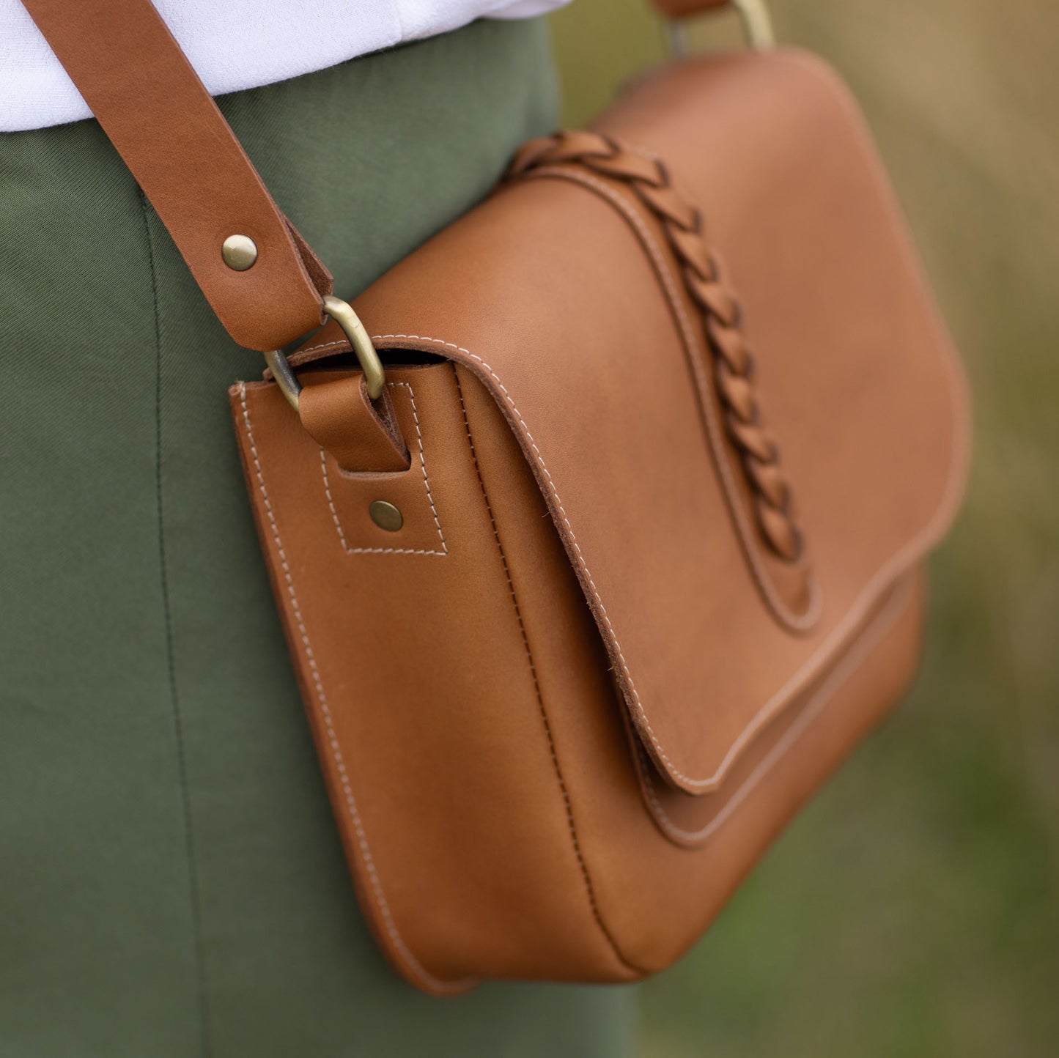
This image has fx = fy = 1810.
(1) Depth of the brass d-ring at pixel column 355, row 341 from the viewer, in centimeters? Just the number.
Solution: 47.8
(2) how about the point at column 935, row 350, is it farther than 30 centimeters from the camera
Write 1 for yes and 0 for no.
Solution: 1
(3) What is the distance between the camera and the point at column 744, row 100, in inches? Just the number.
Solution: 25.4
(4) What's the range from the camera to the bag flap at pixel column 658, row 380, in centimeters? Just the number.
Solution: 55.1
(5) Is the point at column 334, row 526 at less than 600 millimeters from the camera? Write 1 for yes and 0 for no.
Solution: 1
